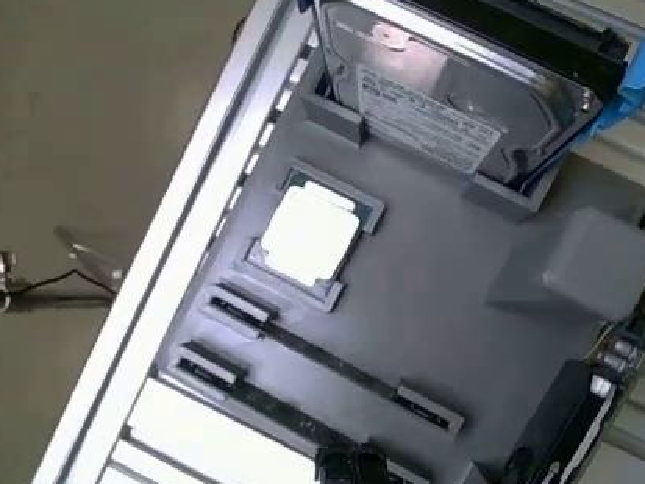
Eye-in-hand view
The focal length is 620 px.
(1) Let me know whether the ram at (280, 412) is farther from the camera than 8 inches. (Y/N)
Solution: Y
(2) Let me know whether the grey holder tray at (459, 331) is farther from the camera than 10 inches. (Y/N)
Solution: Y
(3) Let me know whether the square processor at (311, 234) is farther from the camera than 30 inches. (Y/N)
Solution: N
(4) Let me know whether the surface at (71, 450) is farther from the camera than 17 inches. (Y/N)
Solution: N
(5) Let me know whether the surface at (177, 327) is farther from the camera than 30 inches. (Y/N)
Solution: N
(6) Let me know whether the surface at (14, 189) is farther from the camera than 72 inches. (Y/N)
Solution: N
